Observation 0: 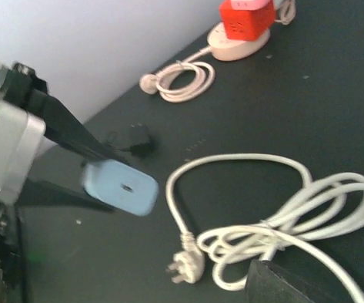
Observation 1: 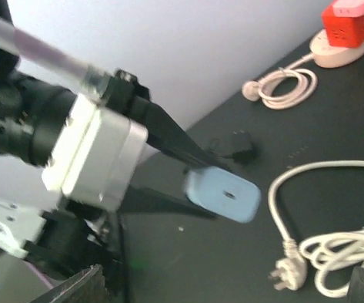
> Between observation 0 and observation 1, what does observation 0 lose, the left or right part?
left
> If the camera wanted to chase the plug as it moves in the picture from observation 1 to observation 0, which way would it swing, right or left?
left
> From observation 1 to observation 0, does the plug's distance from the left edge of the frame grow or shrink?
shrink
